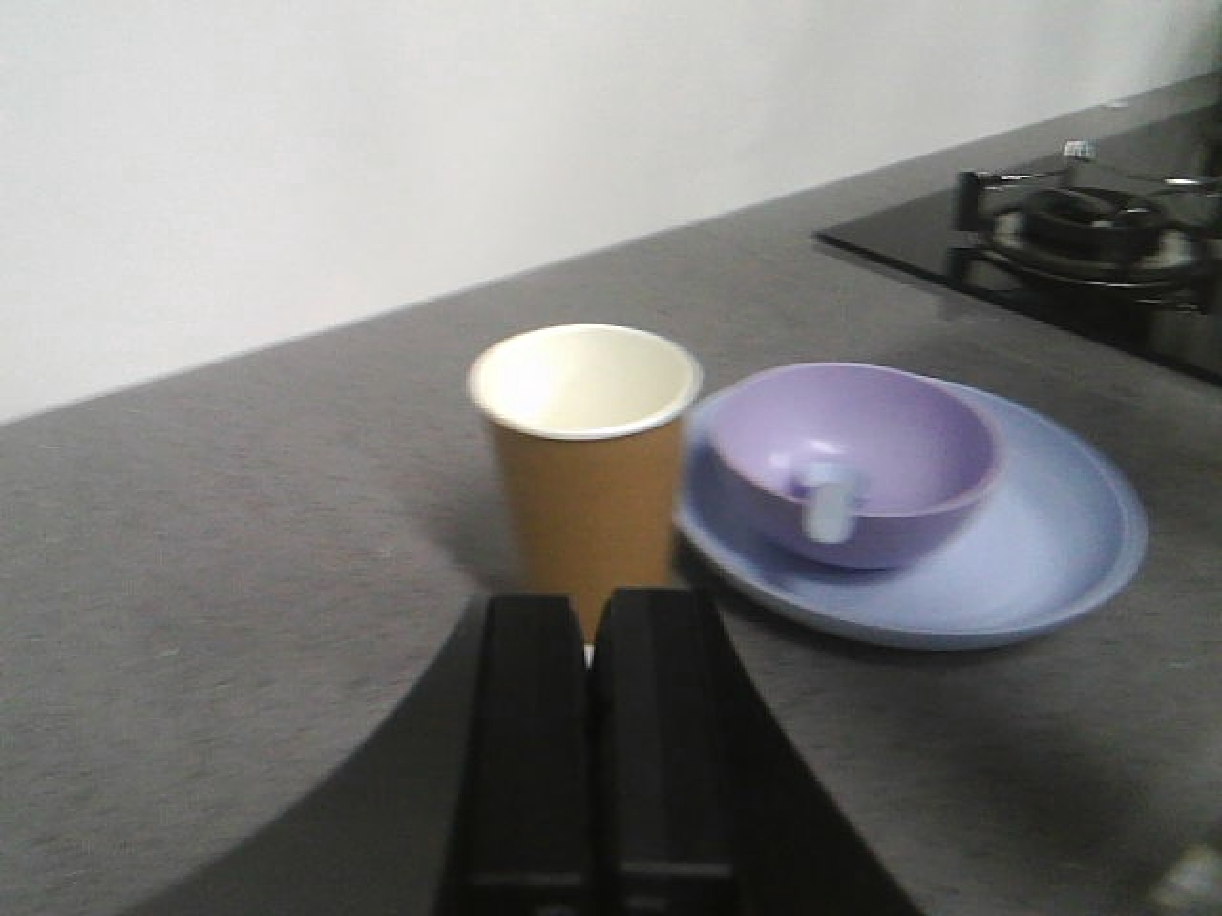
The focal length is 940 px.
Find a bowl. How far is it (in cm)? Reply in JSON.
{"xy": [869, 449], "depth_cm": 51.3}
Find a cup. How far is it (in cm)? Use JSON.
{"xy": [583, 479], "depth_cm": 34.9}
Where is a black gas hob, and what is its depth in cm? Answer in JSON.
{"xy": [1089, 229], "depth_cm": 69.0}
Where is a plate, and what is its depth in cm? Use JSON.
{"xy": [1060, 554], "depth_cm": 45.0}
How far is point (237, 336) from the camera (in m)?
0.685
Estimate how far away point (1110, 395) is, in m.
0.595
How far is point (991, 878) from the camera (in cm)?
32.2
